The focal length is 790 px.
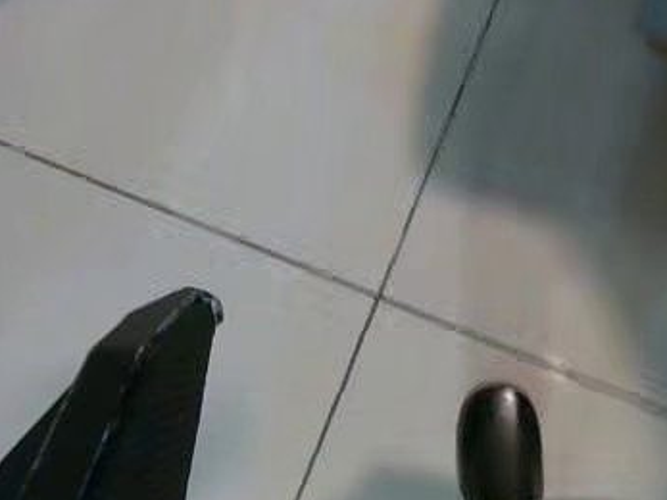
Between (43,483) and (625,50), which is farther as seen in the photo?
(625,50)

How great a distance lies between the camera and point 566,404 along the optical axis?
2.150ft

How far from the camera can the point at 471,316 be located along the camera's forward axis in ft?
2.233

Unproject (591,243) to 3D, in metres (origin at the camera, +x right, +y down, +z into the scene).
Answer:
(0.224, -0.006, 0.667)

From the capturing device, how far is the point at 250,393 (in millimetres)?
713

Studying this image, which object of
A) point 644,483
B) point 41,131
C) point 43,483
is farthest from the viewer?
point 41,131

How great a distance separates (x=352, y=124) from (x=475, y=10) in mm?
150

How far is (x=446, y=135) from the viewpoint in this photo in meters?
0.692

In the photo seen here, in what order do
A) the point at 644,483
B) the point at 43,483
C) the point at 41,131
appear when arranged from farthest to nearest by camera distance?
1. the point at 41,131
2. the point at 644,483
3. the point at 43,483

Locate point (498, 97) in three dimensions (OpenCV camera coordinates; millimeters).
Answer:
(147, -135, 686)

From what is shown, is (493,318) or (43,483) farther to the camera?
(493,318)

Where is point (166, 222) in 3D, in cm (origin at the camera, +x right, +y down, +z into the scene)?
(-15.1, -2.5, 73.1)

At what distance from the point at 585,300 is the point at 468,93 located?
0.687 ft

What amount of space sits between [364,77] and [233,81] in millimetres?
120

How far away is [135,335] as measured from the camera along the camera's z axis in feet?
0.301

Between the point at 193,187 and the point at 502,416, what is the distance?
342 millimetres

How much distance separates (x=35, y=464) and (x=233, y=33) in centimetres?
68.8

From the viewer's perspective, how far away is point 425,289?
27.13 inches

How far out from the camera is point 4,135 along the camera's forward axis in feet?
2.489

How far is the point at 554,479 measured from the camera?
656 millimetres

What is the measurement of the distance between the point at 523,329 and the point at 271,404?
0.764ft

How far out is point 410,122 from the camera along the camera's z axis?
0.698m

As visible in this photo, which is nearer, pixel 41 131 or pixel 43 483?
pixel 43 483
